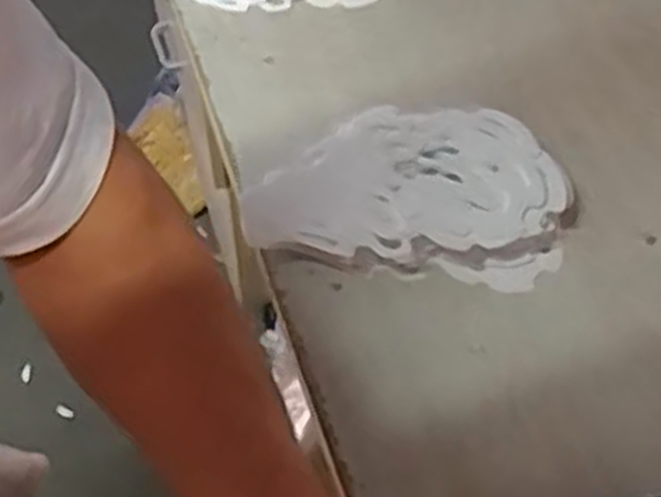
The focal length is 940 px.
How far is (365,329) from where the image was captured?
74.4 centimetres

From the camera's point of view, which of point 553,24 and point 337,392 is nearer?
point 337,392

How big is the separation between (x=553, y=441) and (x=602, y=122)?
0.29 meters

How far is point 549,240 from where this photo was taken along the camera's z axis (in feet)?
2.55

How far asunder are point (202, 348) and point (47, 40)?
0.14 m

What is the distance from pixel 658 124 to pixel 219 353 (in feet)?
1.91

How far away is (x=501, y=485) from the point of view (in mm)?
681

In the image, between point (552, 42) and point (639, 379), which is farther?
point (552, 42)

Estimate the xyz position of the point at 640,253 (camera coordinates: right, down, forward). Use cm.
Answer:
(24.7, 0.5, 78.8)

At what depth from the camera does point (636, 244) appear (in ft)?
2.58

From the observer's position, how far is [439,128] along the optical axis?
780 millimetres

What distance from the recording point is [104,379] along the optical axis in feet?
1.29

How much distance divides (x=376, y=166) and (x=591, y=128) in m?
0.20

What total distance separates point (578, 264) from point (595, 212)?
0.163ft

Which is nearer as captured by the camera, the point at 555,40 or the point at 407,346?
the point at 407,346

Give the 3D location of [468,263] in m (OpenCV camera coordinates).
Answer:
(0.109, 0.012, 0.772)

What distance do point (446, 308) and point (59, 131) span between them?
18.19 inches

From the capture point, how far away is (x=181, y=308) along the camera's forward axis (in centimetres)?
36.7

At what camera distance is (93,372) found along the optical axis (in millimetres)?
395

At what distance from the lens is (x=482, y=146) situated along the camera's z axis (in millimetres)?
771

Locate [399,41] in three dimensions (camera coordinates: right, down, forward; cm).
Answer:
(6.4, -19.6, 91.1)

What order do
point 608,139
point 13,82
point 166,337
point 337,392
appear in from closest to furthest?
point 13,82, point 166,337, point 337,392, point 608,139

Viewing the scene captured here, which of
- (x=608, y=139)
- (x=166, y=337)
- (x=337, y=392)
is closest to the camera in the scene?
(x=166, y=337)
